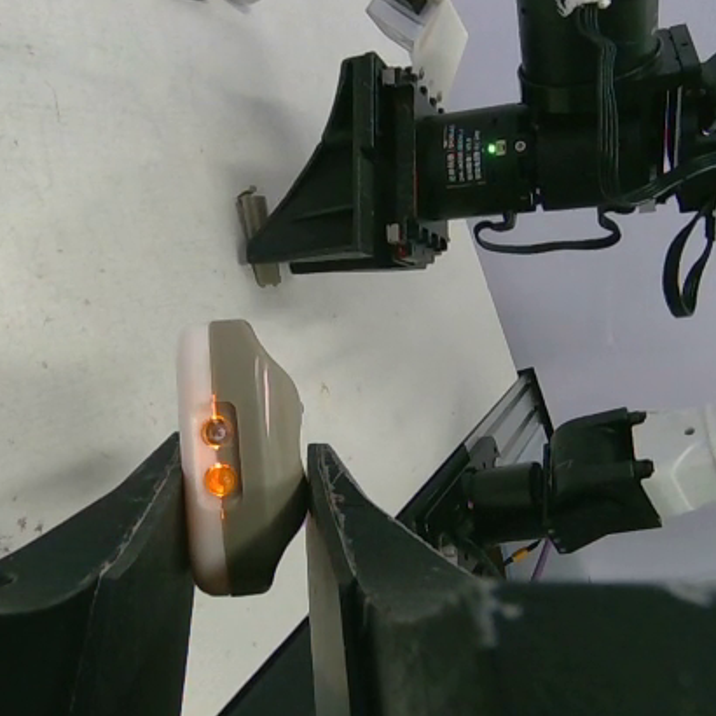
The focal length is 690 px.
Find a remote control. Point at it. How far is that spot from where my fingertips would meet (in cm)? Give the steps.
Where the fingertips would meet: pixel (252, 453), depth ≈ 14.9 cm
Remote control: pixel (245, 524), depth ≈ 11.5 cm
Ahead = object depth − fingertip depth = 11.5 − 14.9 = -3.4 cm
Right of the fingertips ≈ 0.0 cm
Down from the fingertips ≈ 0.8 cm
Total distance = √(ahead² + right² + down²) = √((-3.4)² + 0.0² + 0.8²) = 3.5 cm
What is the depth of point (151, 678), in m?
0.092
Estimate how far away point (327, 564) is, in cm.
8.6
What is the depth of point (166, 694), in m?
0.103
